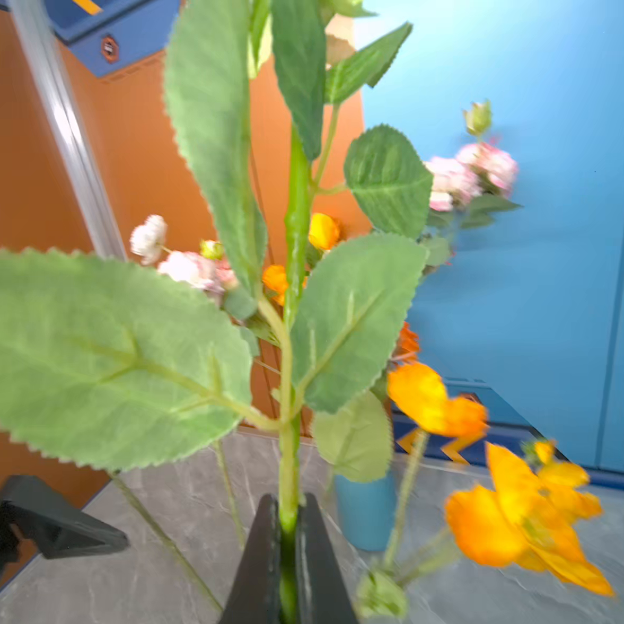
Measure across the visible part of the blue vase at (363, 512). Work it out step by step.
Actual span: about 8.5 cm
Endpoints: (338, 515), (395, 509)
Span in pixels = sqrt((395 - 338)^2 + (515 - 509)^2) = 57 px
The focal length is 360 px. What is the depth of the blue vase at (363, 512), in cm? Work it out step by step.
Distance = focal length * actual span / span in pixels = 360 * 8.5 / 57 = 53.7 cm
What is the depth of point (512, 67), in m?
0.45
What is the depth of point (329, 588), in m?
0.06
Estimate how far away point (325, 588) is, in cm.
6.3
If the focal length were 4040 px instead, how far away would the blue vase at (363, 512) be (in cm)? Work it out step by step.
Distance = focal length * actual span / span in pixels = 4040 * 8.5 / 57 = 602.5 cm
